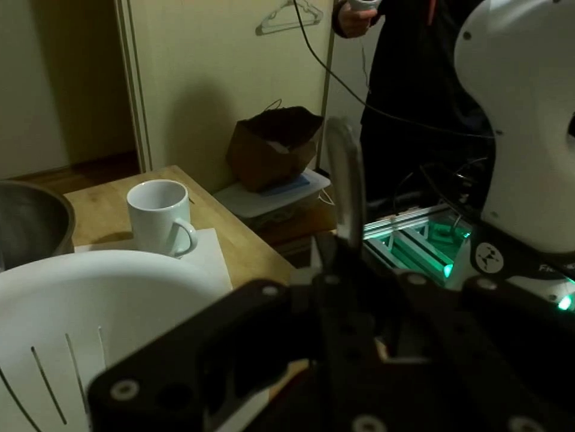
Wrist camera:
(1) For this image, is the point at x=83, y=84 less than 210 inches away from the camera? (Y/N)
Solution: Y
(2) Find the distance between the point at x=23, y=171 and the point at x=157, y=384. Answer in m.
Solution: I'd say 2.957 metres.
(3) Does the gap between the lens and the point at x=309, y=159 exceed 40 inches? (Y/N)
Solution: Y
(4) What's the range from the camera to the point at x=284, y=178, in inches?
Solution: The depth is 93.0 inches.
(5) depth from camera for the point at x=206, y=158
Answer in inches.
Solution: The point at x=206, y=158 sits about 88.7 inches away.
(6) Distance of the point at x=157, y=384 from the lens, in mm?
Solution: Roughly 85 millimetres.
